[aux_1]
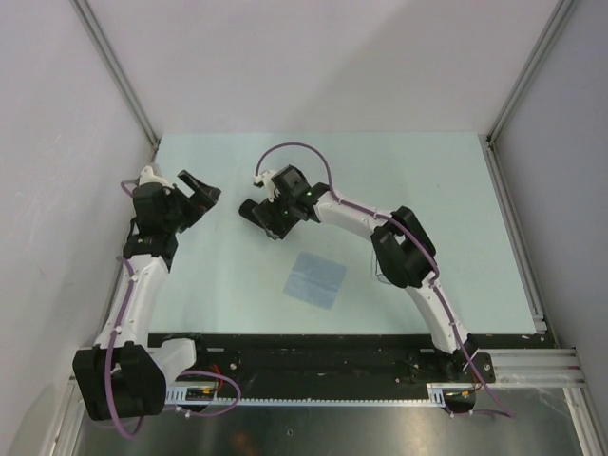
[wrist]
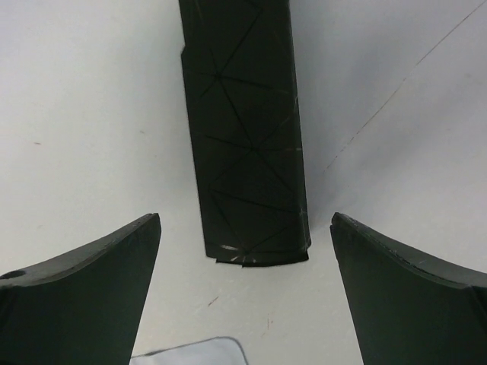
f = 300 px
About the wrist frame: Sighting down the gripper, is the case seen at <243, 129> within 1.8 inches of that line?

yes

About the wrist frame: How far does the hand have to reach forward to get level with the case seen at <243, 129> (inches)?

1.3 inches

